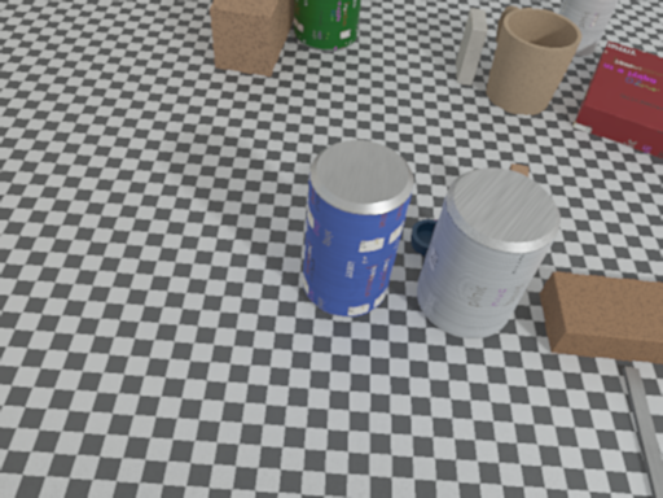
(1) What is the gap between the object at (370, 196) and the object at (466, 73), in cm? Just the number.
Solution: 27
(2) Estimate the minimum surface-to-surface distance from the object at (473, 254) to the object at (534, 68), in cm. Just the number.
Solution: 22
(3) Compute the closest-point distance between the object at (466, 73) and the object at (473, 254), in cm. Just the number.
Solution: 25
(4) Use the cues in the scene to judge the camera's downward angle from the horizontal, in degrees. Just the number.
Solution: 51
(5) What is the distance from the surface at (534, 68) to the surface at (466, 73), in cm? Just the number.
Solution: 8
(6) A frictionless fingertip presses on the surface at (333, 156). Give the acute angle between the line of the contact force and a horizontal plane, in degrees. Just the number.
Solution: 89
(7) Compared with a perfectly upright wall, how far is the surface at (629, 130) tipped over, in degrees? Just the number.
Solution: 0
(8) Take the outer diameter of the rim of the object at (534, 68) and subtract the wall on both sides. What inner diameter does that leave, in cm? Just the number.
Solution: 7
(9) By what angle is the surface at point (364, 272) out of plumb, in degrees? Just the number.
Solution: 0
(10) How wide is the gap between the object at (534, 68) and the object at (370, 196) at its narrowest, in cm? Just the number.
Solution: 25
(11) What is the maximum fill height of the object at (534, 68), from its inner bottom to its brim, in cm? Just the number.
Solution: 8
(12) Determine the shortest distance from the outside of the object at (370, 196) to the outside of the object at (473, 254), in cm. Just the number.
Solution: 2
